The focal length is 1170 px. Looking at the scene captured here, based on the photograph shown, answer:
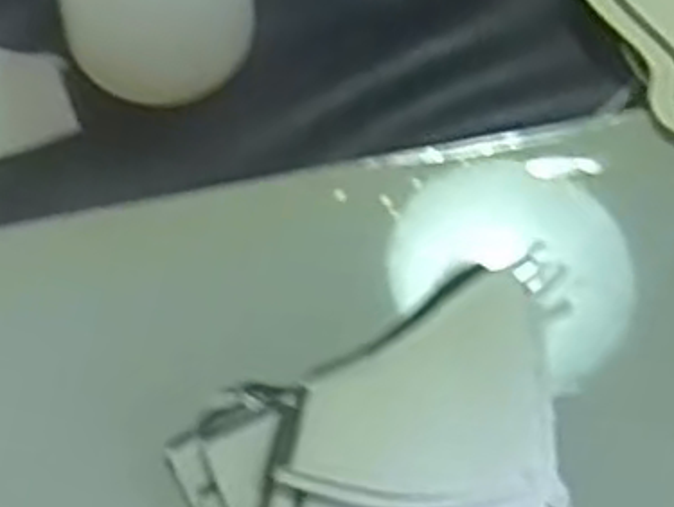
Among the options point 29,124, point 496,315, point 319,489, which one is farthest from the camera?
point 29,124

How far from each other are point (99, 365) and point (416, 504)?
0.116 metres

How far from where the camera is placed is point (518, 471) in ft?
1.103

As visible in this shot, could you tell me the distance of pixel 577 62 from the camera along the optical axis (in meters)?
0.422

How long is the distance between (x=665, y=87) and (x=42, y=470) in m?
0.242

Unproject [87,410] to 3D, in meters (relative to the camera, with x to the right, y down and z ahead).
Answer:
(-0.081, 0.051, 0.372)

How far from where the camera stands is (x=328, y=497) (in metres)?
0.328

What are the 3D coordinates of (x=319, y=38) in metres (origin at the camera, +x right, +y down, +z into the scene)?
(-0.007, -0.077, 0.428)

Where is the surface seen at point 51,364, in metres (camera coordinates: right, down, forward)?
(-0.093, 0.036, 0.374)

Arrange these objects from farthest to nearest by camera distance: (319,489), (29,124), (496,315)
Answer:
(29,124)
(496,315)
(319,489)

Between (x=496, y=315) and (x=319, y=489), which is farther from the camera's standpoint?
(x=496, y=315)

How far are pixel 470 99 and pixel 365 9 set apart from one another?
0.168 ft

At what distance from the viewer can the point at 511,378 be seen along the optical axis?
0.350 metres

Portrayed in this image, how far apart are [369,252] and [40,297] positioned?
109mm

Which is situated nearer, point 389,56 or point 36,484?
point 36,484

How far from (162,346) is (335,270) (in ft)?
0.203

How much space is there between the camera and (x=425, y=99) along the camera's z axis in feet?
1.385

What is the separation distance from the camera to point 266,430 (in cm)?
34.3

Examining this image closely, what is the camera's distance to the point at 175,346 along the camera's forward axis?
380mm

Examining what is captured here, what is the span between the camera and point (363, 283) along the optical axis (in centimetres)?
38.1

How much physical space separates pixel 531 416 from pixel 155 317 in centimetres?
12.5

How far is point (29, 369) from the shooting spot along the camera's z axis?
0.372m
